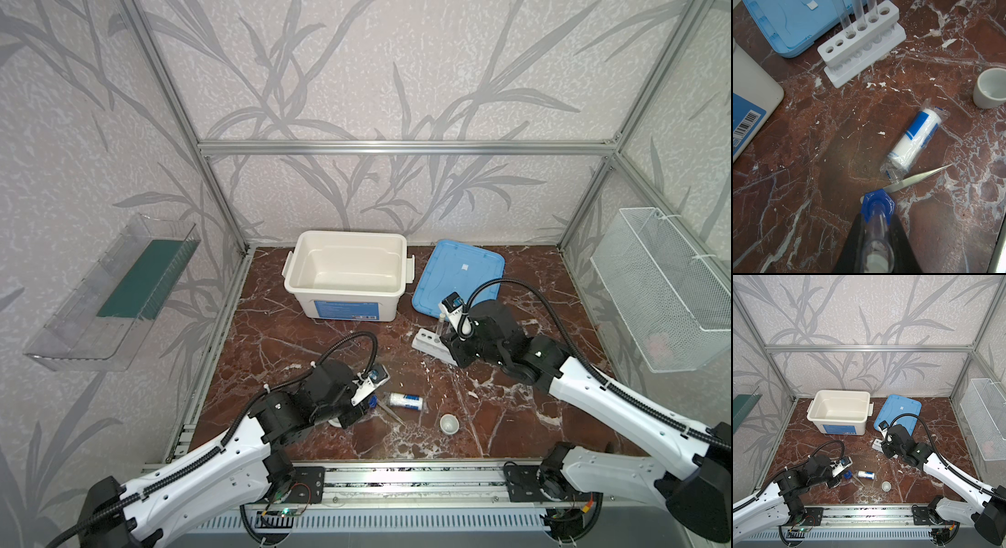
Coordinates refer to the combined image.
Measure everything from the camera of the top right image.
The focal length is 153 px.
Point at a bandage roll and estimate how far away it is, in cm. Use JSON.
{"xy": [915, 139], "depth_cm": 19.4}
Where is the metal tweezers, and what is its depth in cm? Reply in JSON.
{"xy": [919, 175], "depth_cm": 20.7}
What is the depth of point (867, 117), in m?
0.250
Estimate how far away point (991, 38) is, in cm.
25.5
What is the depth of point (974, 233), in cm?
18.1
